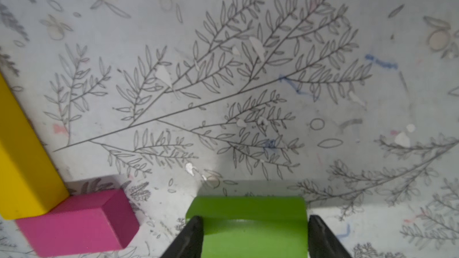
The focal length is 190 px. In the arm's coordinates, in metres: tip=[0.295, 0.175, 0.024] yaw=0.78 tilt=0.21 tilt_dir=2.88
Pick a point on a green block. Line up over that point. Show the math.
Green block: pixel (250, 239)
Where the gripper would land: (256, 226)
Offset right in the image ~ -0.003 m
Offset up in the image ~ -0.006 m
Image right, in the arm's axes = (cos(yaw), sin(yaw)) = (cos(0.78), sin(0.78)) = (0.711, 0.703)
Image up, in the arm's axes = (-sin(yaw), cos(yaw)) = (-0.703, 0.711)
Move = offset right * image right + offset up * image up = -0.003 * (0.711, 0.703) + (-0.006) * (-0.703, 0.711) = (0.002, -0.006) m
New position = tip + move = (0.295, 0.175) + (0.002, -0.006) = (0.297, 0.169) m
Length of the move = sqrt(0.002**2 + (-0.006)**2) = 0.006 m
Lined up before moving (within 0.02 m)? 0.006 < 0.02, so yes
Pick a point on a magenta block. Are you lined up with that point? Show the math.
Magenta block: pixel (77, 227)
Where the gripper would land: (256, 226)
Offset right in the image ~ -0.099 m
Offset up in the image ~ -0.010 m
Image right, in the arm's axes = (cos(yaw), sin(yaw)) = (cos(0.78), sin(0.78)) = (0.711, 0.703)
Image up, in the arm's axes = (-sin(yaw), cos(yaw)) = (-0.703, 0.711)
Move = offset right * image right + offset up * image up = -0.099 * (0.711, 0.703) + (-0.010) * (-0.703, 0.711) = (-0.063, -0.077) m
New position = tip + move = (0.295, 0.175) + (-0.063, -0.077) = (0.232, 0.098) m
Length of the move = sqrt((-0.063)**2 + (-0.077)**2) = 0.099 m
Lined up (within 0.02 m)? 0.099 >= 0.02, so no
